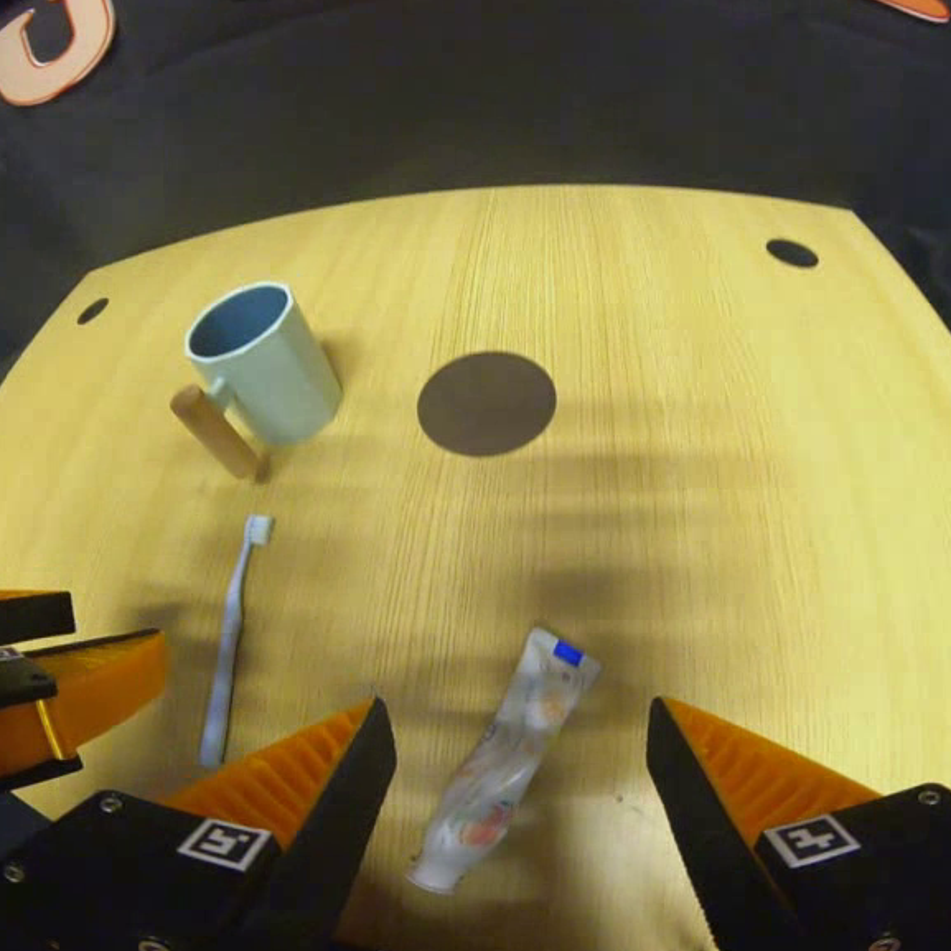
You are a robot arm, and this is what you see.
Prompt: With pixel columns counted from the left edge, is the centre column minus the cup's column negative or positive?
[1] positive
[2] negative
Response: [1]

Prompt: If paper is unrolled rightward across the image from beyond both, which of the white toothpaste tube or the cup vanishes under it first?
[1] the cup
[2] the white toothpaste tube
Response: [1]

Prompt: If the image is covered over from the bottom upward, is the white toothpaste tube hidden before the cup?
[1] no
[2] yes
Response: [2]

